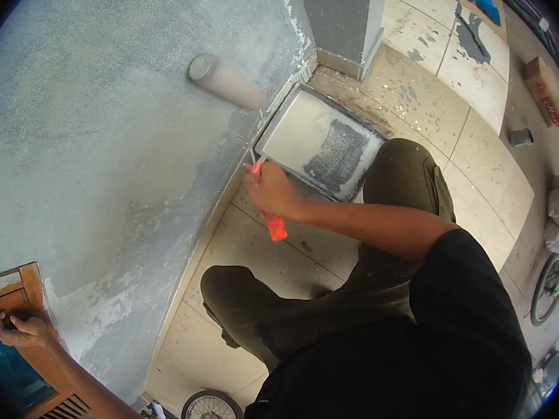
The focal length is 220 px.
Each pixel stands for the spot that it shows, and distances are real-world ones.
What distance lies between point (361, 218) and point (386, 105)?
54.1cm

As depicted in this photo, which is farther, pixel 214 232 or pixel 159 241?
pixel 214 232

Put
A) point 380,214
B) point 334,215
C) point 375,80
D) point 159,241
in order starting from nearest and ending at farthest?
1. point 380,214
2. point 334,215
3. point 159,241
4. point 375,80

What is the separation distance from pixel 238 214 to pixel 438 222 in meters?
0.664

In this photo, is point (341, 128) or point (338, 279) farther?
point (338, 279)

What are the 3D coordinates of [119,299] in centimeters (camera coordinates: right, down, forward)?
(-45.2, 25.6, 44.3)

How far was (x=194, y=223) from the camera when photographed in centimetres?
65.8

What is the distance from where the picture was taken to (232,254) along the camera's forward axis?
2.703ft

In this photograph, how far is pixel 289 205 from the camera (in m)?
0.346

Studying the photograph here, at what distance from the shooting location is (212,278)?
2.031 feet

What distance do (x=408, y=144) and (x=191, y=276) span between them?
0.927 meters

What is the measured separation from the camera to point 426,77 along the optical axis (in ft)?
1.789

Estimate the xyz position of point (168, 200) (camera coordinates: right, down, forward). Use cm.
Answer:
(-26.3, -2.1, 45.8)

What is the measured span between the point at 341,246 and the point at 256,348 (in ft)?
1.433

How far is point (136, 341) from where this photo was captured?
669 millimetres

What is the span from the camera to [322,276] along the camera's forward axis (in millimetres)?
758

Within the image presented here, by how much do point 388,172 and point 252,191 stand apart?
0.250 meters

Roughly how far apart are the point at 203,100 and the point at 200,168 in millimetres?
188

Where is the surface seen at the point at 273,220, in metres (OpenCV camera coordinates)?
(-0.010, 0.020, 0.394)

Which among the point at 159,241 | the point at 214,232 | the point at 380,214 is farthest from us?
the point at 214,232

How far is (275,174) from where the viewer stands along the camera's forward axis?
0.362 meters

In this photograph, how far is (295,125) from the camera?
671 millimetres

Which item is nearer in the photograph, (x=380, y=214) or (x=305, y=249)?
(x=380, y=214)
